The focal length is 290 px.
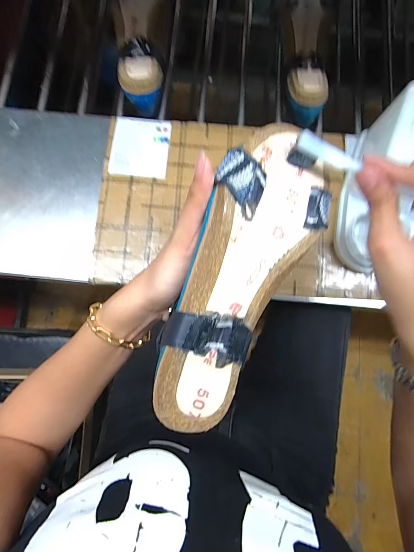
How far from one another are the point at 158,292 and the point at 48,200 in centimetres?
27.2

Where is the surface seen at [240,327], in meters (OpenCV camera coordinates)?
(0.024, 0.036, 0.206)

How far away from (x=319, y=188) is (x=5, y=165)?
0.413 meters

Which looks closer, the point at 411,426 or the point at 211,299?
the point at 211,299

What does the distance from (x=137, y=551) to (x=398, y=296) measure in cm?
22.3

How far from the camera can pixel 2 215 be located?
0.385 metres

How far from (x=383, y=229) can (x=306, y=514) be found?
218 mm

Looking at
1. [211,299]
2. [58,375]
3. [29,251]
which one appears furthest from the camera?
[29,251]

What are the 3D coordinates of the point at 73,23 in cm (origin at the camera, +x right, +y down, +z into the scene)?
(-23.2, -44.1, 49.3)

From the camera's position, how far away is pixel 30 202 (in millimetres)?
388

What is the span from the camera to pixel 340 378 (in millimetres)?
423

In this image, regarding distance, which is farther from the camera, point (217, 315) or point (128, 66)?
point (128, 66)

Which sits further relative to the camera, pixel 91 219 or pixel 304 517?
pixel 91 219

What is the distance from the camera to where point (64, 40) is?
48.4cm

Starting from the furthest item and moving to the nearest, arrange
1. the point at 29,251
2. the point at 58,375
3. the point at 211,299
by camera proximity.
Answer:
the point at 29,251 → the point at 58,375 → the point at 211,299

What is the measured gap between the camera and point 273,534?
0.199 meters

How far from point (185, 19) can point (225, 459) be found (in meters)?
1.047

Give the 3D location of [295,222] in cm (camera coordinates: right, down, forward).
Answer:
(6.4, -3.9, 20.4)

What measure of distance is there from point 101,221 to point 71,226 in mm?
41

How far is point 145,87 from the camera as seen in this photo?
0.403 meters

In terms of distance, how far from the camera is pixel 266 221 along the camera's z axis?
194 mm

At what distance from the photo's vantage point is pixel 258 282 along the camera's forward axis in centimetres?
20.3

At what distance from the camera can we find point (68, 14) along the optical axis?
0.495 meters
